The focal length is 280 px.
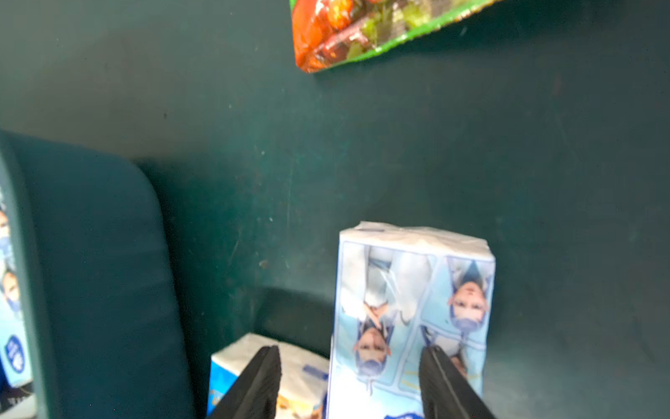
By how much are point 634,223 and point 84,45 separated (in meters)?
0.30

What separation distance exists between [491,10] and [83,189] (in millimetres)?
180

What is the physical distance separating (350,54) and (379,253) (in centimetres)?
7.7

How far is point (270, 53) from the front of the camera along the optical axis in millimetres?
139

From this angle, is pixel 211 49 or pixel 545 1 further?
pixel 211 49

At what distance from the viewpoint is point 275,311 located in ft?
0.46

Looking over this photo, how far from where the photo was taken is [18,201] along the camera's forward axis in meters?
0.10

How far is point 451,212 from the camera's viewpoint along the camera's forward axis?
4.43 inches

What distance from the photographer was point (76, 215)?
0.12 meters

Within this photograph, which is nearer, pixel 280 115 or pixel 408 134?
pixel 408 134

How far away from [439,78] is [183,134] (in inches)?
5.32

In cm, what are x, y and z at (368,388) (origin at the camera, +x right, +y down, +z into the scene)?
(1.2, 5.7, 9.6)

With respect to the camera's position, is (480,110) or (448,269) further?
(480,110)

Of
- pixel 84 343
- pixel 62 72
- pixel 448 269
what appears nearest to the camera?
pixel 448 269

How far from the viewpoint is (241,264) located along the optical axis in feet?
0.48

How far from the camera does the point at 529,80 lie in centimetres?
10.3

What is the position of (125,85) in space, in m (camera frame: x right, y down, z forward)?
(-0.128, -0.070, 0.173)

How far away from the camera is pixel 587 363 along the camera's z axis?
99mm

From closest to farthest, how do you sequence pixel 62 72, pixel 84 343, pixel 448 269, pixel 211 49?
1. pixel 448 269
2. pixel 84 343
3. pixel 211 49
4. pixel 62 72

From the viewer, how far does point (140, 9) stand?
0.549 feet

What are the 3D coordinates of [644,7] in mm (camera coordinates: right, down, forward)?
(103, -62, 92)

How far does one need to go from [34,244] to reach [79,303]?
0.03m
